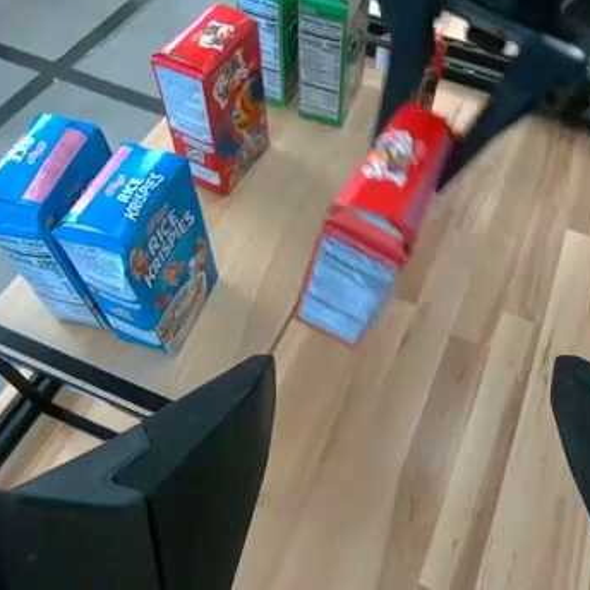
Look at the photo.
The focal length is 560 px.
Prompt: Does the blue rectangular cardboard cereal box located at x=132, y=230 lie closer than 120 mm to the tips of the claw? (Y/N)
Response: N.

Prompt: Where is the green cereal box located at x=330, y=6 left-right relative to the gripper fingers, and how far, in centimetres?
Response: Around 4.2 cm to the left.

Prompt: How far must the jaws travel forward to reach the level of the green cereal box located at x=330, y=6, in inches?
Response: 14.6 in along the approach axis.

